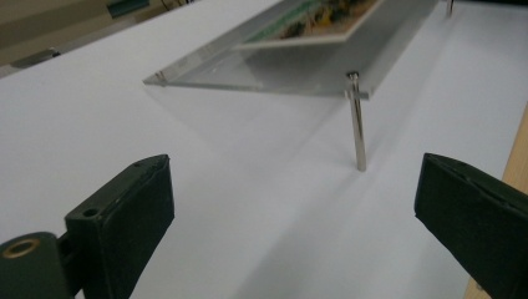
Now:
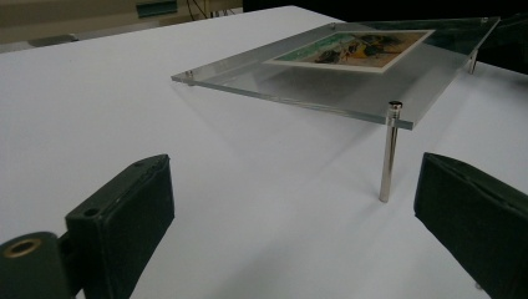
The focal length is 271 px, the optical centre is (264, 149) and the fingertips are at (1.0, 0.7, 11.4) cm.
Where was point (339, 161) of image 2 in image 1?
[316, 137]
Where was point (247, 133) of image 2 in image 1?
[224, 125]
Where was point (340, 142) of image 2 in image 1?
[316, 118]
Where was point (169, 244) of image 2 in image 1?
[169, 245]
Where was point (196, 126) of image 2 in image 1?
[174, 127]
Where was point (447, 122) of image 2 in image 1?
[423, 76]
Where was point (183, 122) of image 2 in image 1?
[162, 125]
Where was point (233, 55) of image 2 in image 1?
[201, 46]
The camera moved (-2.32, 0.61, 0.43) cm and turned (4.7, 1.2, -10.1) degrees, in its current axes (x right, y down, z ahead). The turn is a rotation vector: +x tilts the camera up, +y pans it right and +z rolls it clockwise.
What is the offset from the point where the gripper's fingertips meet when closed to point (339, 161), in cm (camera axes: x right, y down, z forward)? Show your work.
In image 1: (316, 137)
Lens distortion: small
With the camera's turn undone = (316, 137) rotated by (-4.7, -1.2, 10.1) degrees = (310, 168)
Disparity in x = 310 - 339 = -29 px
Pixels from centre = 310 - 264 = 46 px
Depth = (focal length * move right - pixels from centre * move ahead) / disparity = (271 * (-2.32) - 46 * 0.43) / (-29) = (-628.72 - 19.78) / (-29) = -648.5 / (-29) = 22.4 cm
Right of the camera = (x - centre x) * depth / focal length = (339 - 264) * 22.4 / 271 = 6.2 cm
Down from the camera = (y - centre y) * depth / focal length = (161 - 149) * 22.4 / 271 = 1.0 cm
Offset = (right, down, depth) - fingertips = (6.2, 1.0, 22.4) - (1.0, 0.7, 11.4) = (5.2, 0.3, 11.0) cm
Between the fingers? no
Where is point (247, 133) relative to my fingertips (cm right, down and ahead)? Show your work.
In image 1: (224, 125)
Lens distortion: small
With the camera's turn undone = (224, 125) rotated by (-4.7, -1.2, 10.1) degrees = (221, 140)
Disparity in x = 221 - 247 = -26 px
Pixels from centre = 221 - 264 = -43 px
Depth = (focal length * move right - pixels from centre * move ahead) / disparity = (271 * (-2.32) - (-43) * 0.43) / (-26) = (-628.72 - (-18.49)) / (-26) = -610.23 / (-26) = 23.5 cm
Right of the camera = (x - centre x) * depth / focal length = (247 - 264) * 23.5 / 271 = -1.5 cm
Down from the camera = (y - centre y) * depth / focal length = (133 - 149) * 23.5 / 271 = -1.4 cm
Offset = (right, down, depth) - fingertips = (-1.5, -1.4, 23.5) - (1.0, 0.7, 11.4) = (-2.5, -2.1, 12.1) cm
Between the fingers? no
